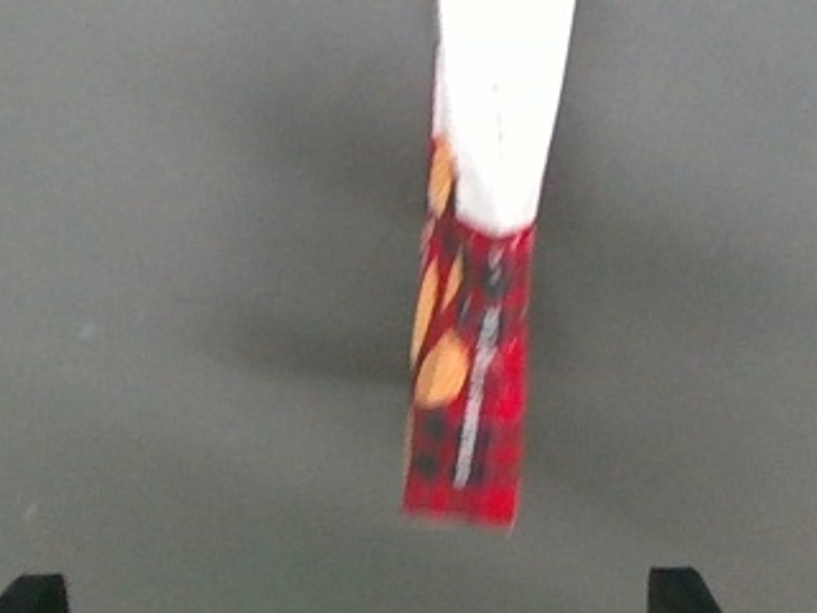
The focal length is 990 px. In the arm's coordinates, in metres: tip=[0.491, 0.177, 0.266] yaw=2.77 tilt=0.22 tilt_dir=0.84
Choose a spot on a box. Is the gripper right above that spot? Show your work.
Box: at (482, 253)
Where the gripper would land: (426, 222)
Gap right in the picture ≈ 0.020 m
Gap up in the picture ≈ -0.004 m
Picture right, in the arm's axes = (cos(yaw), sin(yaw)) = (cos(2.77), sin(2.77)) = (-0.932, 0.363)
Picture up, in the arm's axes = (-sin(yaw), cos(yaw)) = (-0.363, -0.932)
Move = gap right × picture right + gap up × picture up = 0.020 × (-0.932, 0.363) + (-0.004) × (-0.363, -0.932) = (-0.017, 0.011) m
Target = tip + move = (0.491, 0.177) + (-0.017, 0.011) = (0.474, 0.188) m
Distance to move = √((-0.017)² + 0.011²) = 0.02025 m
Lined up (within 0.02 m)? 0.02025 ≥ 0.02, so no
